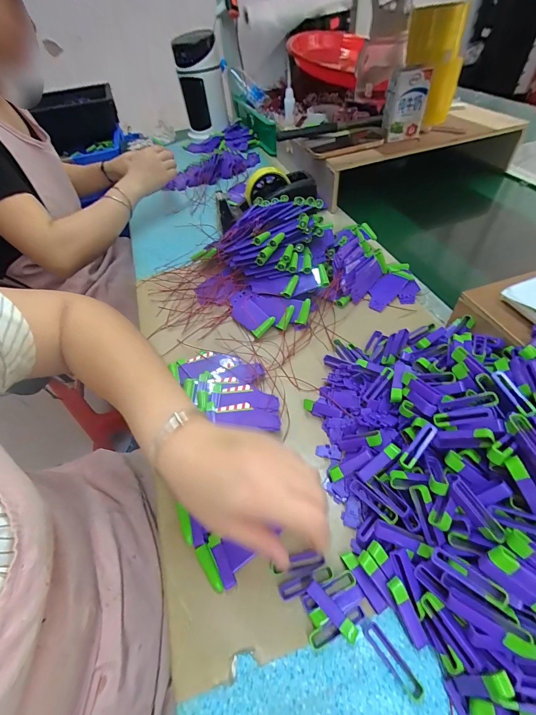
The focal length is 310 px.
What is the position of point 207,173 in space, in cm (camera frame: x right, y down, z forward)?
(-15.0, -45.8, 76.9)

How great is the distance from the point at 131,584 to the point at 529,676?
0.358 meters

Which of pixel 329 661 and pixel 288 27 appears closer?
pixel 329 661

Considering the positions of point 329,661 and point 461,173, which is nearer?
point 329,661

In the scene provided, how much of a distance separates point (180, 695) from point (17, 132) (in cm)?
85.0

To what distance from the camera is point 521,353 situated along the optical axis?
0.303 meters

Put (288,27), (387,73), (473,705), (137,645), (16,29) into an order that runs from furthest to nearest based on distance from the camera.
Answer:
(288,27), (387,73), (16,29), (137,645), (473,705)

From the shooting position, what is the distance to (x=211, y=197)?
71.3 cm

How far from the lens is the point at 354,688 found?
224 mm

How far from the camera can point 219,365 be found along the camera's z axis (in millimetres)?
400

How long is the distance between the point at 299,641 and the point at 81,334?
0.333 meters

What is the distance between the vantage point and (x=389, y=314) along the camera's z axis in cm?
44.9

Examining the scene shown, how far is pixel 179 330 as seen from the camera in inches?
18.39

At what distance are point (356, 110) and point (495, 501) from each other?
826 millimetres

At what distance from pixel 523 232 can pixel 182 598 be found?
0.860 metres

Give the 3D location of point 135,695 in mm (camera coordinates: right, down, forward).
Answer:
(-127, 324, 296)

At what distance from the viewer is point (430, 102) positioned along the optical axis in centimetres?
75.1

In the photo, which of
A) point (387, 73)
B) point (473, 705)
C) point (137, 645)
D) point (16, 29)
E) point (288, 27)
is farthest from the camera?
point (288, 27)

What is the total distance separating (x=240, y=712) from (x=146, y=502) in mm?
271

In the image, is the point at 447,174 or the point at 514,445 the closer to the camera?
the point at 514,445

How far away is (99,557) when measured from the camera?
1.091 ft

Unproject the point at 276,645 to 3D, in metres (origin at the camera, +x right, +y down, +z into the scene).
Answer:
(0.007, 0.223, 0.240)

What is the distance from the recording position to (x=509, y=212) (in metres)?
0.677
